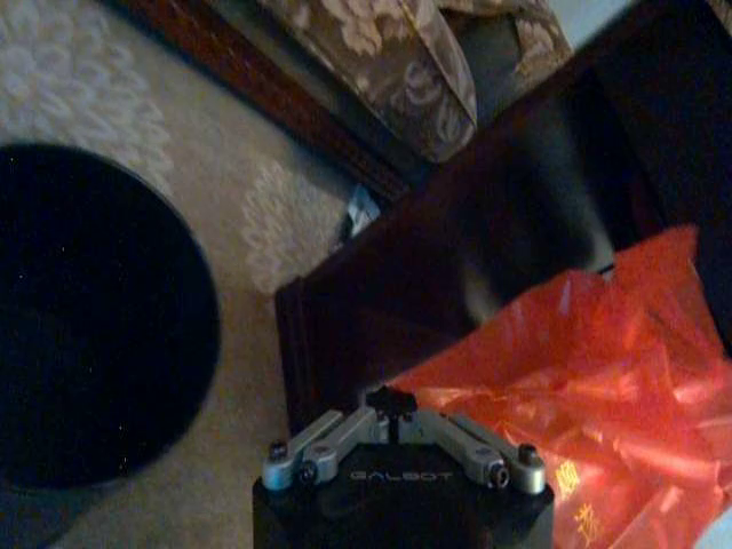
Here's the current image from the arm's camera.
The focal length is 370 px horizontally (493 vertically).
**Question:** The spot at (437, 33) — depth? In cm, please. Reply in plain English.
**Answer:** The camera is separated from the spot at (437, 33) by 86.4 cm.

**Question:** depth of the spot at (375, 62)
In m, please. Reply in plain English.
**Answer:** From the viewpoint of this photo, the spot at (375, 62) is 0.789 m away.

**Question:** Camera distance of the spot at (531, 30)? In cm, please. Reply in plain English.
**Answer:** From the viewpoint of this photo, the spot at (531, 30) is 113.1 cm away.

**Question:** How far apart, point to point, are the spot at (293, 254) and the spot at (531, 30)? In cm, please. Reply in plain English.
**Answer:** As the crow flies, the spot at (293, 254) to the spot at (531, 30) is 88.5 cm.

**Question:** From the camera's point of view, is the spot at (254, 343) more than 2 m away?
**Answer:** no

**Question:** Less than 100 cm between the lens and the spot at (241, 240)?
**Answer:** yes

